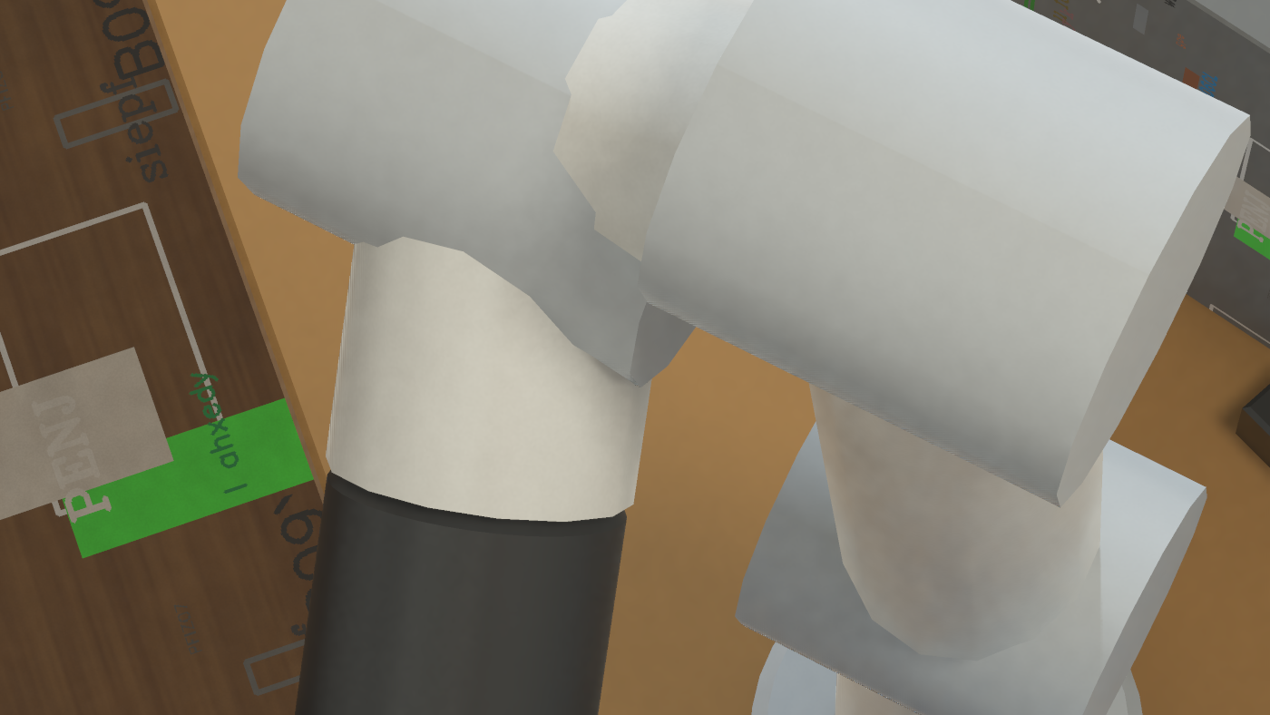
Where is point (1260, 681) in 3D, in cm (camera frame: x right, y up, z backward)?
(15.8, -8.2, -139.9)

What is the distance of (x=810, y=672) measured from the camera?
4.478 ft

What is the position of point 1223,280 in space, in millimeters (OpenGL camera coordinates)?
(150, 20, -1411)

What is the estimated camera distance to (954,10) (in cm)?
92.9

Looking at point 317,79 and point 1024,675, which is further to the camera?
point 1024,675

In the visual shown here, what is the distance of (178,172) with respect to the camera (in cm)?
222.5

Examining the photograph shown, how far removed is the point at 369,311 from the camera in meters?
0.991

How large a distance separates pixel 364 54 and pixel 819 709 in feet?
1.405

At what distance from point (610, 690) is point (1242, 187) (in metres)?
0.205

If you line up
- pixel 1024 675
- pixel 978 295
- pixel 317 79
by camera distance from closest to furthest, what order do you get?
pixel 978 295 < pixel 317 79 < pixel 1024 675

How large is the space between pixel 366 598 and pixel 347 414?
0.033 meters

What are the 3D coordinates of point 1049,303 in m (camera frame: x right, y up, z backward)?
(0.068, 0.009, -0.908)

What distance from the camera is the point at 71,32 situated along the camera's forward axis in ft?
7.372

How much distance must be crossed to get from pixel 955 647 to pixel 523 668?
0.213m

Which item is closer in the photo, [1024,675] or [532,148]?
[532,148]

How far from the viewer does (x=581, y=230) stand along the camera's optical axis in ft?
3.157

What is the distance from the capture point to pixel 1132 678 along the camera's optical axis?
1.367m

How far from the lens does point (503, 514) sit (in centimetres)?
98.5

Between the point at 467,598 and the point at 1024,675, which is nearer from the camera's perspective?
the point at 467,598

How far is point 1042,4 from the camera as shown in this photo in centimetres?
133.8

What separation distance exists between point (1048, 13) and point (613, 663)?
0.665 ft

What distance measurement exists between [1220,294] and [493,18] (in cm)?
48.9

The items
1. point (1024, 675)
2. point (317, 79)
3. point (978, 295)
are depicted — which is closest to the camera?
point (978, 295)
